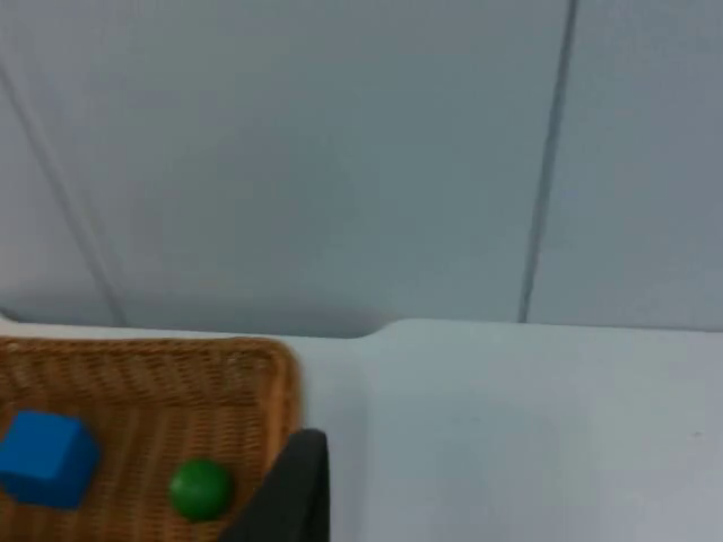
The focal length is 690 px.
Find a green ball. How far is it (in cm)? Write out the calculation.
Position in the image: (201, 486)
Opposite edges: (170, 490), (232, 490)
Size in pixels = 232 - 170 = 62 px
Actual size ~ 4.3 cm
Distance from the camera = focal length * actual size / size in pixels = 690 * 4.3 / 62 = 47.9 cm
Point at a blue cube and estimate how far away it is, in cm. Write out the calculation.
Position in the image: (49, 451)
Opposite edges: (41, 504), (55, 415)
Size in pixels = sqrt((55 - 41)**2 + (504 - 415)**2) = 90 px
Actual size ~ 6.8 cm
Distance from the camera = focal length * actual size / size in pixels = 690 * 6.8 / 90 = 52.1 cm
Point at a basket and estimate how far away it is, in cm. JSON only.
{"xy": [162, 403], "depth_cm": 58.7}
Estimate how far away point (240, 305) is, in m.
0.672
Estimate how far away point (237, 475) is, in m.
0.538
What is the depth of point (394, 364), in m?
0.619
